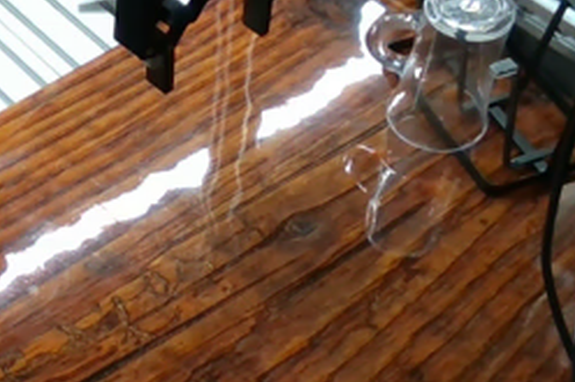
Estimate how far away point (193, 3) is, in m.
0.667
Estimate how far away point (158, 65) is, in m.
0.701
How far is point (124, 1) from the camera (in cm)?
65.6
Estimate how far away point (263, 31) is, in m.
0.754
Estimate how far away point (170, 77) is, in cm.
71.0
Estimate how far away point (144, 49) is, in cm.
67.0
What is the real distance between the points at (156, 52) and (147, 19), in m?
0.039
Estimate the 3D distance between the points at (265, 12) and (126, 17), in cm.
11.9
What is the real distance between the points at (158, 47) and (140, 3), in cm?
4.5
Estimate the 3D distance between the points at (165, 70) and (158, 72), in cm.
0.5
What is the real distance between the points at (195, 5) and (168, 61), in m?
0.044
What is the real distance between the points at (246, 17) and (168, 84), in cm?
9.2
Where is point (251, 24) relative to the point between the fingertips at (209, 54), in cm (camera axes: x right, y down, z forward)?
3.0, -2.5, 1.8
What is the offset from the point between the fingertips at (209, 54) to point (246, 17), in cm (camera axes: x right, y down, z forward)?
2.7, -3.0, 1.8
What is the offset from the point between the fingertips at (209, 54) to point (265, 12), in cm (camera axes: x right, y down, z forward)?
3.8, -2.9, -0.2
